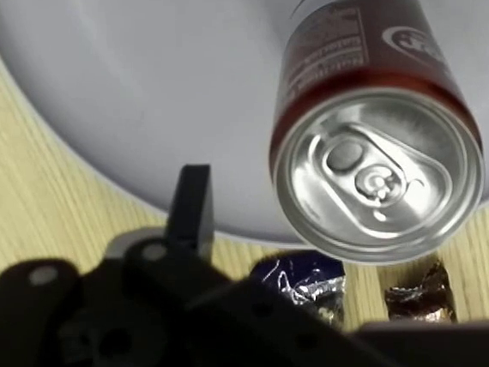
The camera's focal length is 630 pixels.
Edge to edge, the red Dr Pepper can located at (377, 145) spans 5.3 cm.
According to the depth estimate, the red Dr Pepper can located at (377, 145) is 15.9 cm from the camera.
